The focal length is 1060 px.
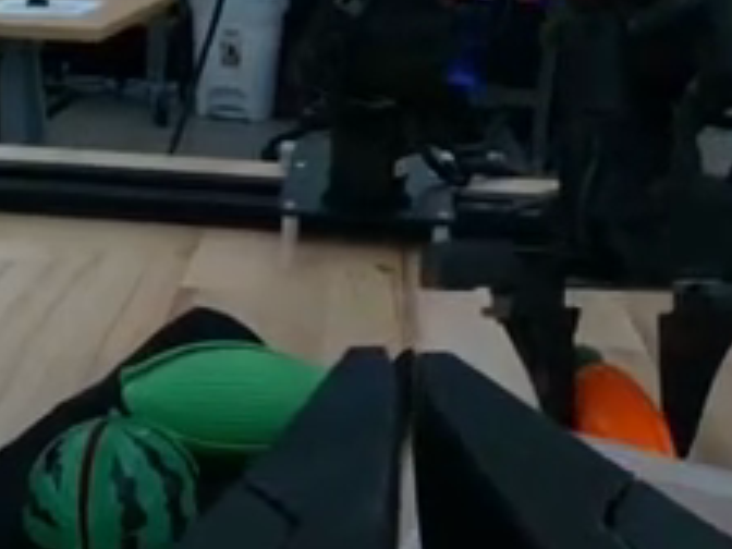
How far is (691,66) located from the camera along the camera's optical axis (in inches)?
17.01

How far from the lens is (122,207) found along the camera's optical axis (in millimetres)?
780

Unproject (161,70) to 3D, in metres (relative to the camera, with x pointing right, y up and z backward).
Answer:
(-0.860, 0.857, -4.360)

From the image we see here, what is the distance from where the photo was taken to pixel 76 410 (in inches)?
19.35

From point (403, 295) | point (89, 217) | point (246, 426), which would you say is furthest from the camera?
point (89, 217)

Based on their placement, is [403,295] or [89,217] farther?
[89,217]

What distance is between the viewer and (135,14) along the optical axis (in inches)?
98.08

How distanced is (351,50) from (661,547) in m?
0.658

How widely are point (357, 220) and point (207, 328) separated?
0.655 feet

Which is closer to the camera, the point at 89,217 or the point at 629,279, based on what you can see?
the point at 629,279

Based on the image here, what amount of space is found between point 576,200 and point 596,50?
6.7 centimetres

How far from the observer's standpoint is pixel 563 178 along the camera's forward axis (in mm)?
476

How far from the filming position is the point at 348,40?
0.702 metres

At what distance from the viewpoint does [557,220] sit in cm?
48.0

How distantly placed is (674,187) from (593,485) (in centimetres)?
37.0

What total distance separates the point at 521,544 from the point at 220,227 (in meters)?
0.717

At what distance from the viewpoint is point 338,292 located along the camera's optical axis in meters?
0.677

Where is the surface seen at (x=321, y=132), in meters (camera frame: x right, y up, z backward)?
(-0.035, 0.109, -0.803)

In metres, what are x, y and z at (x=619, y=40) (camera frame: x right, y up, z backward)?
(0.109, 0.102, -0.461)

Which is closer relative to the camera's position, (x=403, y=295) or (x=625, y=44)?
(x=625, y=44)

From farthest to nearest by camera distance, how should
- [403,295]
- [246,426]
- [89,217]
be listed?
[89,217]
[403,295]
[246,426]

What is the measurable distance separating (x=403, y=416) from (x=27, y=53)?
259.4 cm

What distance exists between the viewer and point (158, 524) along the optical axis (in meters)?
0.358
